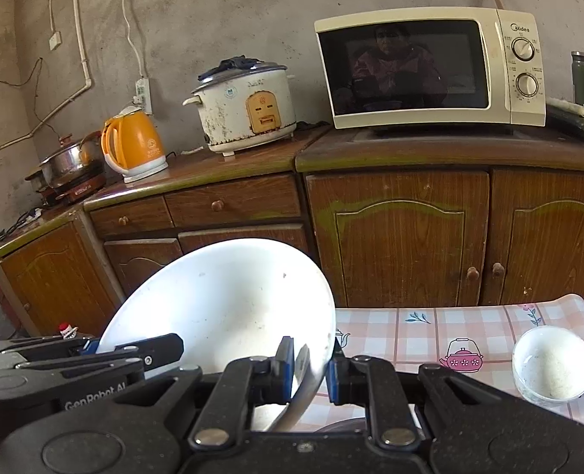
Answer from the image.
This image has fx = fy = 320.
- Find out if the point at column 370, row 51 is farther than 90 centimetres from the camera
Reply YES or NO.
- NO
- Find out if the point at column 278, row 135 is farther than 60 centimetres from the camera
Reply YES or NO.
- YES
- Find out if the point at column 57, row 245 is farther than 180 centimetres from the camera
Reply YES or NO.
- NO
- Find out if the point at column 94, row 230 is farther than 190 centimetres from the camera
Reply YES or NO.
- NO
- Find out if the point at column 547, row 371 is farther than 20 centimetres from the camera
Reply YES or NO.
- YES
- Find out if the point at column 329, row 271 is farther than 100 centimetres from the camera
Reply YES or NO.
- NO
